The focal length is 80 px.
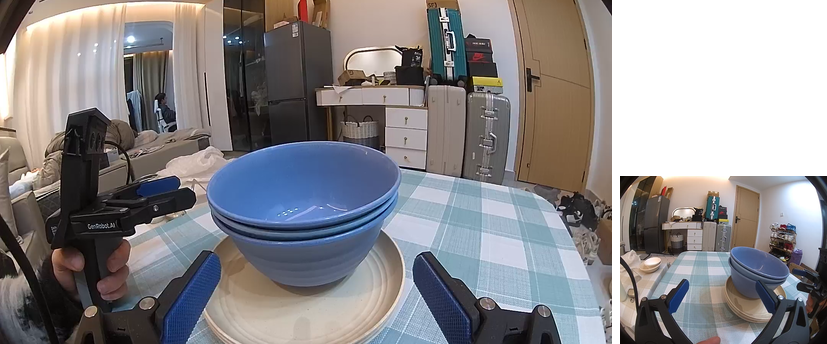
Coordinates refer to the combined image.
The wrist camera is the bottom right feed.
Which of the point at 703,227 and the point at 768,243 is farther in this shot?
the point at 768,243

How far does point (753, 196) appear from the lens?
8.578 ft

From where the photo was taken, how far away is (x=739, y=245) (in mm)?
3357

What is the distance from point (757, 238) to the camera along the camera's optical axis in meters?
3.44

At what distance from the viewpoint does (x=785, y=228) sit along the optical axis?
1575 mm

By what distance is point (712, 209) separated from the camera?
2.03 m

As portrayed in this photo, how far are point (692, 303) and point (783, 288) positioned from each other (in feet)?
1.39

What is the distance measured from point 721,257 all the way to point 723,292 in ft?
1.24

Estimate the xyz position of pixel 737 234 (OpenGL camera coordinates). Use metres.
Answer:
(0.590, 1.058, -3.147)

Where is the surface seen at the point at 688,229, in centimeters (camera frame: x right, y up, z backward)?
(-100.5, 87.2, -202.6)

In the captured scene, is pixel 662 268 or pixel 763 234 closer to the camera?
pixel 662 268

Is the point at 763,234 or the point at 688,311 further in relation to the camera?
the point at 763,234

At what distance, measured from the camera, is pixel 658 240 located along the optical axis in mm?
1678

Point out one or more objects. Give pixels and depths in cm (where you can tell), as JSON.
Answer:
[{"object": "white plastic bag", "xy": [630, 258]}, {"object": "small clear box", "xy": [635, 275]}, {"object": "blue bowls", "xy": [756, 271], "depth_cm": 14.9}]

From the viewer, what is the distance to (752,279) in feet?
0.52

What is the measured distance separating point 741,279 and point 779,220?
3.03 m

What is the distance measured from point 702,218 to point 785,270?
248.3 cm

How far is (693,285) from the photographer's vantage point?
0.931 ft
